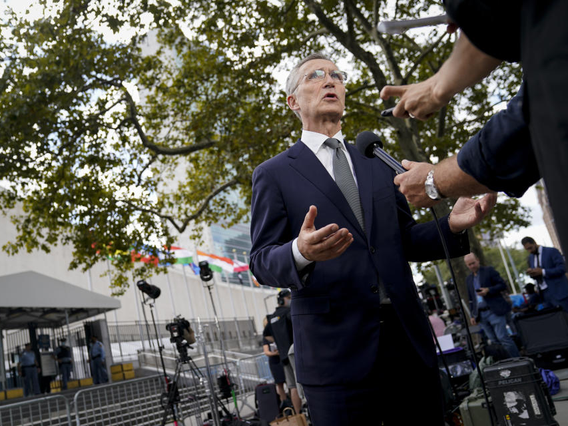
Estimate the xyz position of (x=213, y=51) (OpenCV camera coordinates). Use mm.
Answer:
(-2154, -4928, 15827)

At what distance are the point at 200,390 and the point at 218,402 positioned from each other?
3.65 metres

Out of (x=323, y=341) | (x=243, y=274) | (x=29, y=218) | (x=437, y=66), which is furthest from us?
(x=243, y=274)

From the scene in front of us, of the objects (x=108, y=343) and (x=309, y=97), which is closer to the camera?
(x=309, y=97)

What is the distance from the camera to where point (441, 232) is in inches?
82.0

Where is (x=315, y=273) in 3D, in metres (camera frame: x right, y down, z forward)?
(0.12, 0.24, 2.07)

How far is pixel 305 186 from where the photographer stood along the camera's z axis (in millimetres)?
2255

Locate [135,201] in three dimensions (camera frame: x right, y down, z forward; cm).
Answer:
(-437, -34, 1523)

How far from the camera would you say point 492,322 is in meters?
8.96

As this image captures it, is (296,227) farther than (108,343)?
No

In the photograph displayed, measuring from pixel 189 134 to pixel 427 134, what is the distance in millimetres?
9741

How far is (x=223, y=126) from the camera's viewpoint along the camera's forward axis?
46.6ft

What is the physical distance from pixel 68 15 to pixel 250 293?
37.3 metres

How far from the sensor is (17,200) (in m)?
15.5

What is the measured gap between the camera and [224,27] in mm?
14083

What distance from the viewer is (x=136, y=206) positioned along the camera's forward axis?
15020 mm

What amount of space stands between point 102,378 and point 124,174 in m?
8.39

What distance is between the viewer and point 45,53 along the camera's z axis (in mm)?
11724

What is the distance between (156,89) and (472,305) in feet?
36.0

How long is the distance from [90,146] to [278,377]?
7.60 metres

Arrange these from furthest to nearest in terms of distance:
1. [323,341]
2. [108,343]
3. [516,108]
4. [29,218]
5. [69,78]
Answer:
[108,343], [29,218], [69,78], [323,341], [516,108]

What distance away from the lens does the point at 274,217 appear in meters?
2.18

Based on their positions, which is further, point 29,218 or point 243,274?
point 243,274
